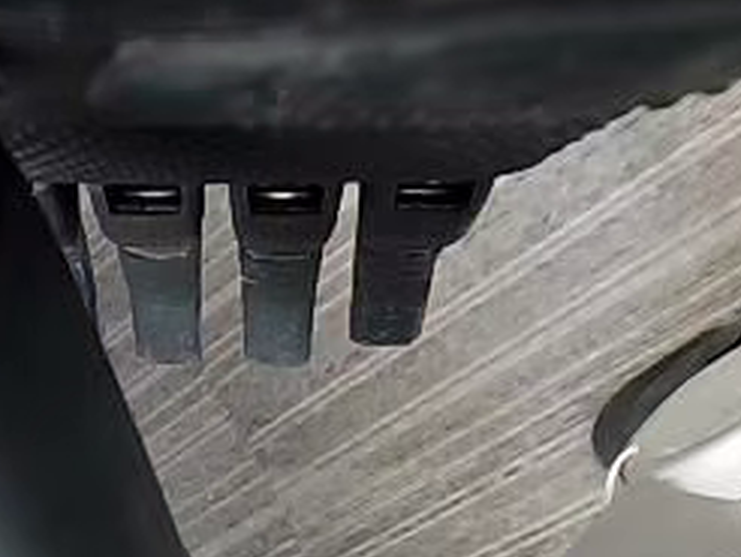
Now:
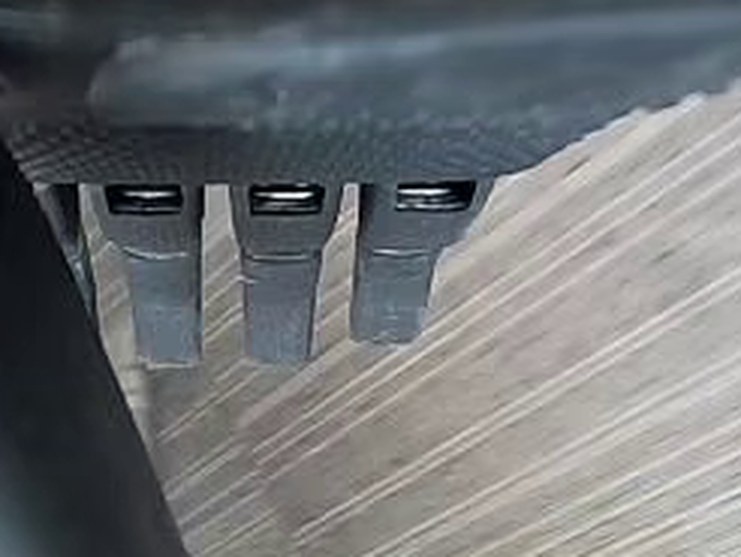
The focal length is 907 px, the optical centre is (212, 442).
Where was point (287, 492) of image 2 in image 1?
[239, 395]
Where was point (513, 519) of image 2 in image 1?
[479, 406]
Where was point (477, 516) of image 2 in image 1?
[442, 405]
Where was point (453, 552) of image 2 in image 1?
[418, 444]
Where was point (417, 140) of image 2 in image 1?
on the gripper
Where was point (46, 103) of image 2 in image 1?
on the gripper
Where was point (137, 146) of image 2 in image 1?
on the gripper
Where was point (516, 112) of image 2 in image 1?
on the gripper
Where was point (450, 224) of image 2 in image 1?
on the gripper
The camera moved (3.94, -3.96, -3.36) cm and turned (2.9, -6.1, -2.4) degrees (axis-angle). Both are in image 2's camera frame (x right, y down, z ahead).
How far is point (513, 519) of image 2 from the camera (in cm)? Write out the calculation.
In image 1: (479, 406)
Lens distortion: small
With the camera's turn undone = (479, 406) rotated by (-2.9, 6.1, 2.4) degrees = (588, 465)
Shift in x = 588 - 513 = 75 px
Pixels from centre = 588 - 212 = 376 px
Depth = (focal length · move right - pixels from centre · move ahead) / shift = (907 · 3.94 - 376 · (-3.36)) / 75 = (3573.58 - (-1263.36)) / 75 = 4836.94 / 75 = 64.5 cm
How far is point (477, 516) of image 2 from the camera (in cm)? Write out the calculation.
In image 1: (442, 405)
Lens distortion: small
With the camera's turn undone = (442, 405) rotated by (-2.9, 6.1, 2.4) degrees = (548, 463)
Shift in x = 548 - 477 = 71 px
Pixels from centre = 548 - 212 = 336 px
Depth = (focal length · move right - pixels from centre · move ahead) / shift = (907 · 3.94 - 336 · (-3.36)) / 71 = (3573.58 - (-1128.96)) / 71 = 4702.54 / 71 = 66.2 cm
